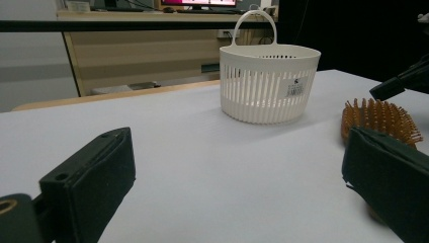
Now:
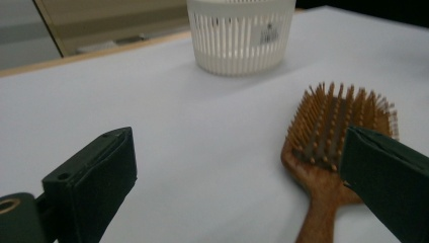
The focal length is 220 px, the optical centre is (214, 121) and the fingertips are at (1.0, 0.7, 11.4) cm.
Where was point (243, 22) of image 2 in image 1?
[273, 75]
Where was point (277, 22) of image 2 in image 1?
[303, 78]
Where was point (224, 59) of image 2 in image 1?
[251, 107]
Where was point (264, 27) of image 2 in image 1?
[291, 82]
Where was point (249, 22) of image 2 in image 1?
[278, 76]
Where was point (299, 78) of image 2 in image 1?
[323, 130]
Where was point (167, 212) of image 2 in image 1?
out of view
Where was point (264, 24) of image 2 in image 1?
[292, 79]
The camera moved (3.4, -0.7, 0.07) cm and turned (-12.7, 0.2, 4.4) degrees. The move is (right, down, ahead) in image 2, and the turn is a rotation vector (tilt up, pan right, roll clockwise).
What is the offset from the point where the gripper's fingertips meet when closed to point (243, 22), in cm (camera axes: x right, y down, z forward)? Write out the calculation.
In image 1: (273, 75)
Lens distortion: small
With the camera's turn undone = (273, 75) rotated by (12.7, -0.2, -4.4) degrees = (271, 16)
Parallax in x = 271 - 243 = 28 px
Pixels from centre = 271 - 214 = 57 px
Depth = (focal length × move right - pixels from centre × move ahead) / parallax = (220 × 3.4 - 57 × 0.07) / 28 = (748 - 3.99) / 28 = 744.01 / 28 = 26.6 cm
Right of the camera = (x - centre x) × depth / focal length = (243 - 214) × 26.6 / 220 = 3.5 cm
Down from the camera = (y - centre y) × depth / focal length = (22 - 121) × 26.6 / 220 = -12.0 cm
From the fingertips = (right, down, depth) - fingertips = (3.5, -12.0, 26.6) - (1.0, 0.7, 11.4) = (2.5, -12.7, 15.2) cm
Between the fingers? no
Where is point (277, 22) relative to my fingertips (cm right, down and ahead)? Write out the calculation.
In image 1: (303, 78)
Lens distortion: small
With the camera's turn undone = (303, 78) rotated by (12.7, -0.2, -4.4) degrees = (303, 17)
Parallax in x = 303 - 277 = 26 px
Pixels from centre = 303 - 214 = 89 px
Depth = (focal length × move right - pixels from centre × move ahead) / parallax = (220 × 3.4 - 89 × 0.07) / 26 = (748 - 6.23) / 26 = 741.77 / 26 = 28.5 cm
Right of the camera = (x - centre x) × depth / focal length = (277 - 214) × 28.5 / 220 = 8.2 cm
Down from the camera = (y - centre y) × depth / focal length = (22 - 121) × 28.5 / 220 = -12.8 cm
From the fingertips = (right, down, depth) - fingertips = (8.2, -12.8, 28.5) - (1.0, 0.7, 11.4) = (7.2, -13.5, 17.1) cm
Between the fingers? no
